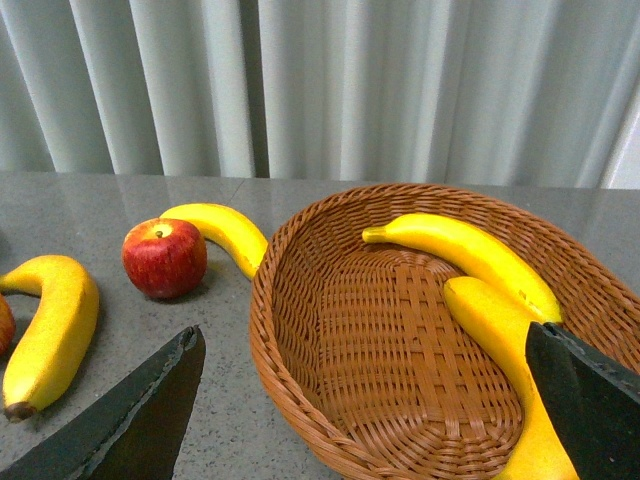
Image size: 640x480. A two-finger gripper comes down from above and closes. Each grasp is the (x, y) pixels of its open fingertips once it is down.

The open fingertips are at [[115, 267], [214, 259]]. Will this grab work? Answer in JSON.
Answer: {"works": true}

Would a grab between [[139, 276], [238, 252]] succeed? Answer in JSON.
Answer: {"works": false, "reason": "finger_hits_object"}

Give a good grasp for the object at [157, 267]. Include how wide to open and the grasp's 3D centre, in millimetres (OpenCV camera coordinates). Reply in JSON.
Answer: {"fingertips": [[115, 271], [215, 251]], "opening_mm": 90, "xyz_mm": [-143, 15, 371]}

